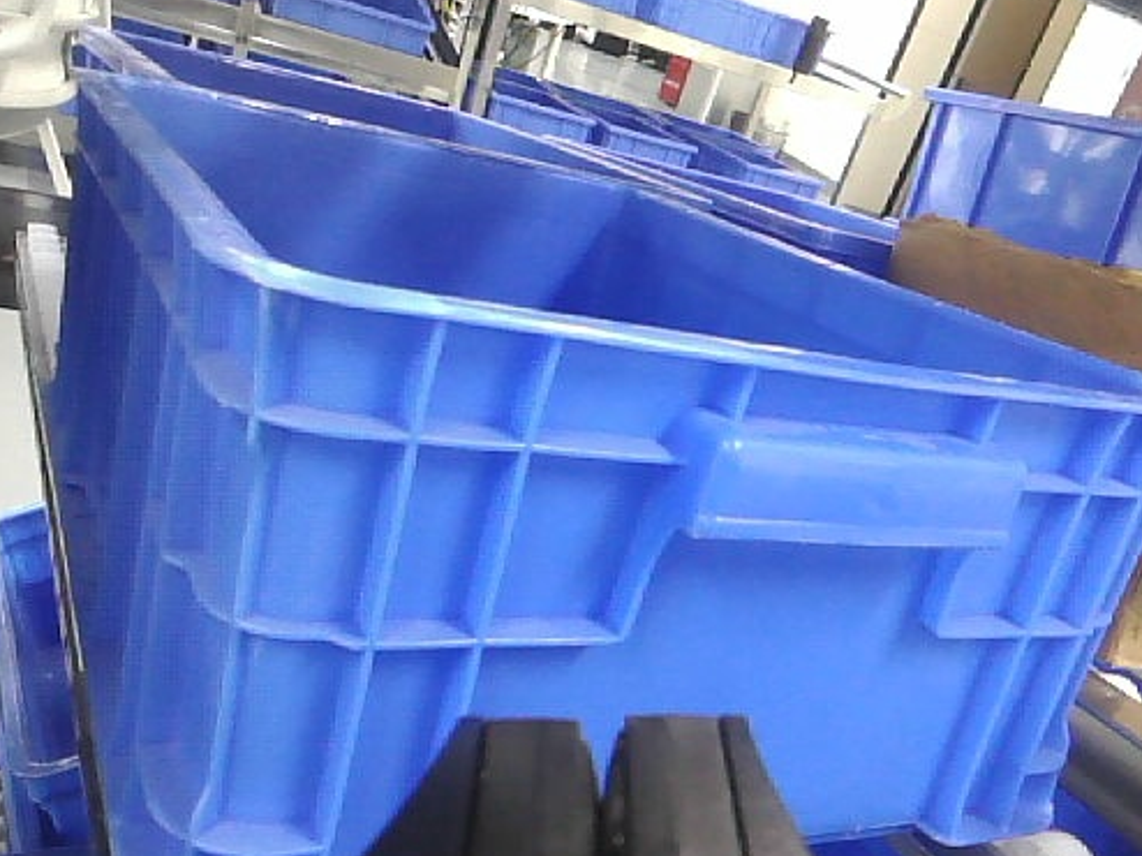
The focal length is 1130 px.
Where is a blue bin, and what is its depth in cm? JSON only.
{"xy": [562, 496], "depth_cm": 27.0}
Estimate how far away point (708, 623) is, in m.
0.311
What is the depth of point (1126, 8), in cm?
115.9
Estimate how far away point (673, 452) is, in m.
0.272
